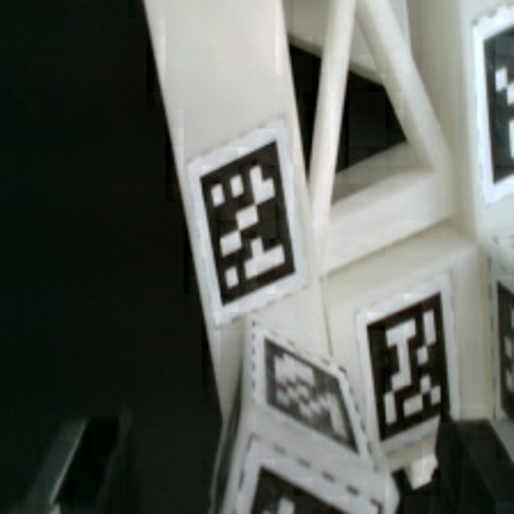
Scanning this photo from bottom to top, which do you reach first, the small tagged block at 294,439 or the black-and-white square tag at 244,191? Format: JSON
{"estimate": "the small tagged block"}
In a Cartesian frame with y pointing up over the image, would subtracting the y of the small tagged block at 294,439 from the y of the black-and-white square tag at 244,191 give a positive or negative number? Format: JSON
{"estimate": "positive"}
